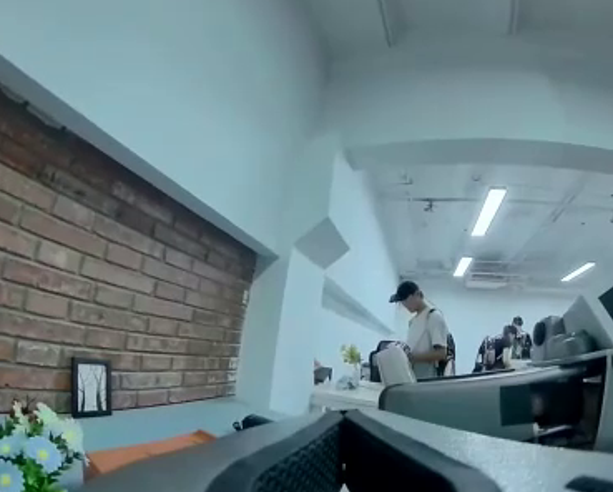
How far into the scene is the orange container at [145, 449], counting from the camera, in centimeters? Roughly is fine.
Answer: about 30 centimeters
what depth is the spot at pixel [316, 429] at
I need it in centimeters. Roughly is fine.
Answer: about 8 centimeters
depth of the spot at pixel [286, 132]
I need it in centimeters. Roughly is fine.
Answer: about 129 centimeters
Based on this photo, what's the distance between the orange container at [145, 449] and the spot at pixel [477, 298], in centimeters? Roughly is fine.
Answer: about 551 centimeters
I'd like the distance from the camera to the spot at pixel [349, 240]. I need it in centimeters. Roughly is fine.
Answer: about 146 centimeters
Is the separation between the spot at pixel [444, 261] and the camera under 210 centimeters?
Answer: no
